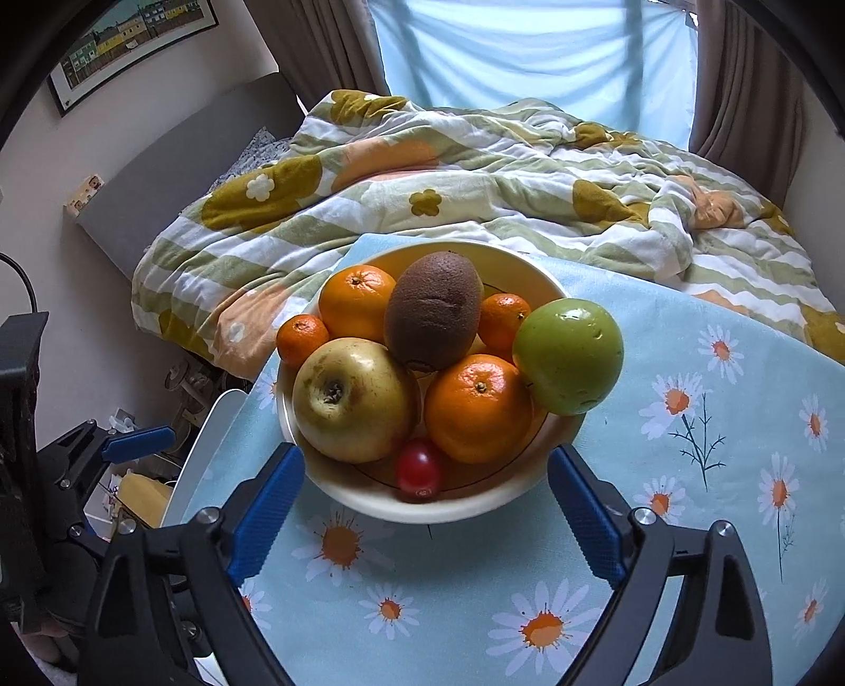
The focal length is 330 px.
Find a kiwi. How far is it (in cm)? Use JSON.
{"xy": [432, 315], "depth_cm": 15.4}
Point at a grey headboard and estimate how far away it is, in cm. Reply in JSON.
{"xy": [171, 179], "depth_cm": 72.5}
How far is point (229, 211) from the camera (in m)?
0.650
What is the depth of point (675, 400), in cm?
17.3
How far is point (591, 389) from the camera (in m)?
0.124
